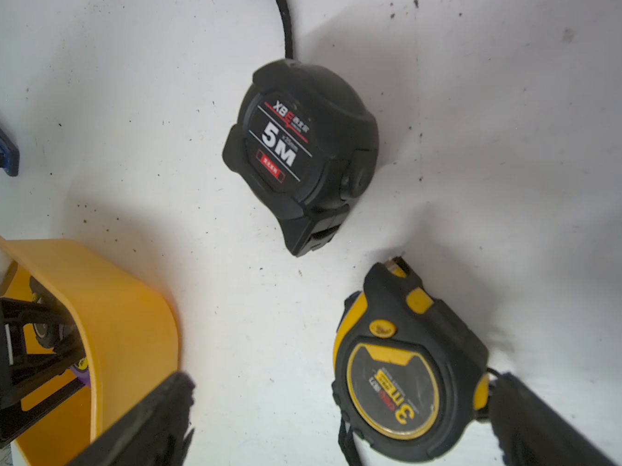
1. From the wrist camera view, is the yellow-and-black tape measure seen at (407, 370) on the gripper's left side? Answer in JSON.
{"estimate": false}
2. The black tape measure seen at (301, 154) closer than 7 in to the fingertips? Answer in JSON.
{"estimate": true}
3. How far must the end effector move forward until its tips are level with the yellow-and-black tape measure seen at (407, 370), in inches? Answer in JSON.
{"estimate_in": 0.8}
